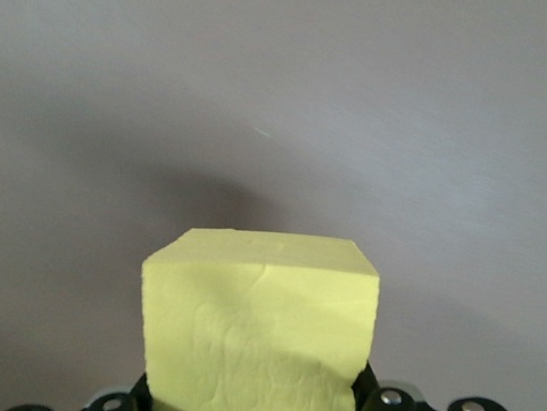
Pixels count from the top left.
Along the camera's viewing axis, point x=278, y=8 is twenty-six centimetres out.
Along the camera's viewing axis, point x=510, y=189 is twenty-six centimetres out.
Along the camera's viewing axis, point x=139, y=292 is twenty-nine centimetres out.
